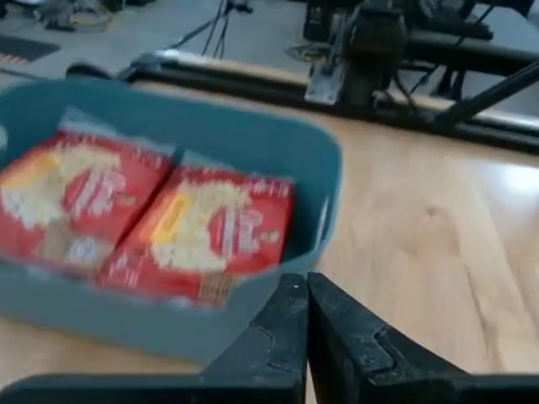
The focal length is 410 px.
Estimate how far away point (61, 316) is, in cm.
25.8
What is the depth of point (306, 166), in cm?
33.6
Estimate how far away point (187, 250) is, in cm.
25.5
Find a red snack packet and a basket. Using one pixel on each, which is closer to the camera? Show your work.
Red snack packet: pixel (207, 237), depth ≈ 26.8 cm
Basket: pixel (268, 144), depth ≈ 34.2 cm
Compare the depths: 26.8 < 34.2
Answer: red snack packet
